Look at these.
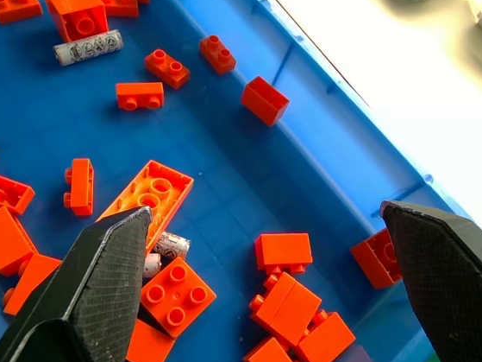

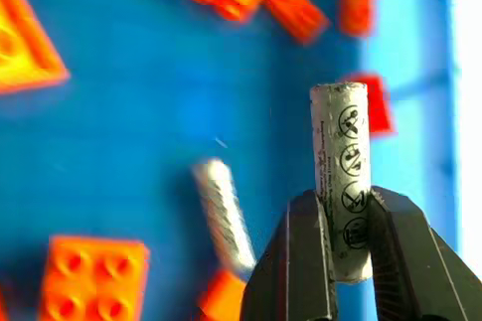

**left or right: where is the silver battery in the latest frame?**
Right

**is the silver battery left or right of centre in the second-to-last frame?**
Left

